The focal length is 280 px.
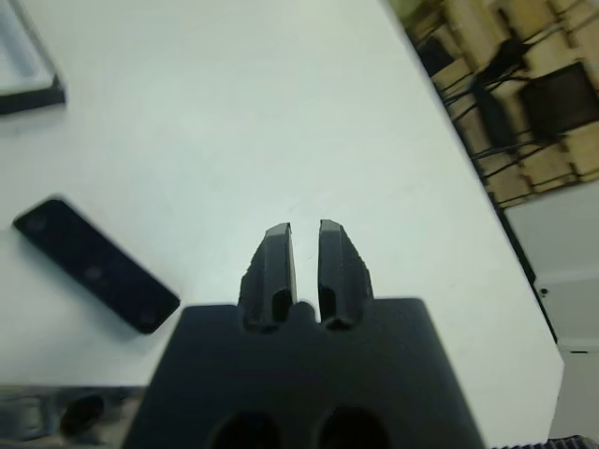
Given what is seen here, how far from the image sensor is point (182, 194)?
0.658ft

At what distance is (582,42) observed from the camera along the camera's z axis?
1.804 metres

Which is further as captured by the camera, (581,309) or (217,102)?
(581,309)

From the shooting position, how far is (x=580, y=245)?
2038 mm

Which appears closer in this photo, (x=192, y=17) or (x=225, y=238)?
(x=225, y=238)

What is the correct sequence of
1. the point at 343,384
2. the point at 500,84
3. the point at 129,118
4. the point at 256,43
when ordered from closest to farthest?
the point at 343,384
the point at 129,118
the point at 256,43
the point at 500,84

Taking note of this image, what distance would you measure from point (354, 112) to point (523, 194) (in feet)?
8.616

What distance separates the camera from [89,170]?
17.1 cm

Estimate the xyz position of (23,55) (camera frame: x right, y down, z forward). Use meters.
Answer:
(-0.164, -0.106, 0.150)

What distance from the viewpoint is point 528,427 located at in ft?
1.352

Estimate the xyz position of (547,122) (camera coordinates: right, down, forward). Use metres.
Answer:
(1.622, -0.803, 1.852)

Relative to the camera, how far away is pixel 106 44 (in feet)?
0.646

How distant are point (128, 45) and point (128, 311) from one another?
7.81 inches

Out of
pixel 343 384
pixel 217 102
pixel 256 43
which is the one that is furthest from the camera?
pixel 256 43

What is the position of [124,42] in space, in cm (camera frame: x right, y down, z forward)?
(-13.9, -14.9, 20.6)

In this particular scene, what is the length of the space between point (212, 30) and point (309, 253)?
9.02 inches

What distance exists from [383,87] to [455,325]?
35.9cm

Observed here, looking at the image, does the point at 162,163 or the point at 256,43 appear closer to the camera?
the point at 162,163

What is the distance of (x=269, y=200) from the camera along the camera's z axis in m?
0.243

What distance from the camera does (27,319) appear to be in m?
0.138

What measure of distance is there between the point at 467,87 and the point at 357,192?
7.809 feet

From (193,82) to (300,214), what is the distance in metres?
0.142

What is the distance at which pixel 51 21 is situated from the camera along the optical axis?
0.585 feet
